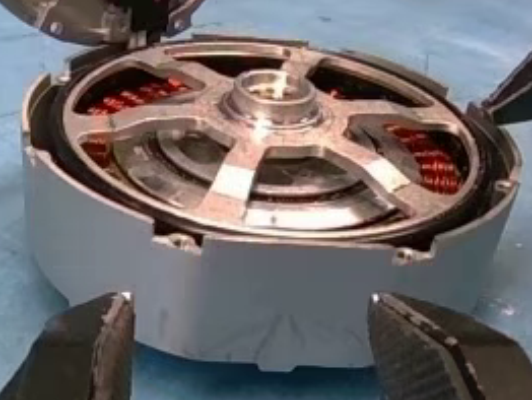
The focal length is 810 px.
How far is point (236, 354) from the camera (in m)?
0.128
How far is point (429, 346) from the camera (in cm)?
7.9
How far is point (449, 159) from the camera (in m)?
0.147
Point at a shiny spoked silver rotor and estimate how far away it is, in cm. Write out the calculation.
Location: (254, 149)
Edge pixels: (62, 124), (477, 156)
Span in pixels = sqrt((477 - 62)**2 + (156 - 124)**2) = 416 px
Actual span ~ 7.5 cm
Depth = focal length * actual span / span in pixels = 810 * 7.5 / 416 = 14.6 cm
